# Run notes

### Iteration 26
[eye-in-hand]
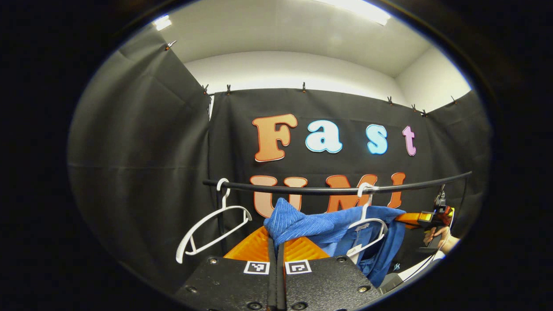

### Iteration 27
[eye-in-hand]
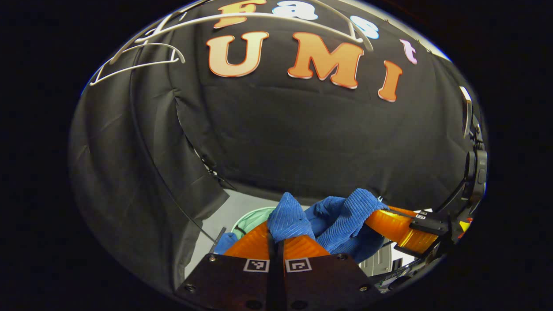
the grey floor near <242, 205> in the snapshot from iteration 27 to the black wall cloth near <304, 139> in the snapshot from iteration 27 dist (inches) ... 31
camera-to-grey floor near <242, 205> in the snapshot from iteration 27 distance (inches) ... 43
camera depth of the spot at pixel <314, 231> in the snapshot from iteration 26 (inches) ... 5
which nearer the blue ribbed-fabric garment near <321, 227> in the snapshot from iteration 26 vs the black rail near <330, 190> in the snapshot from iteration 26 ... blue ribbed-fabric garment
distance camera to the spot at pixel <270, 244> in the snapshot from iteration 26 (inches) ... 4
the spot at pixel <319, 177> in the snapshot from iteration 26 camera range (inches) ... 29
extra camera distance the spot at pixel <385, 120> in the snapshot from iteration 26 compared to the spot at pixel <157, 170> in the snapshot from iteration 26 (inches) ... 14
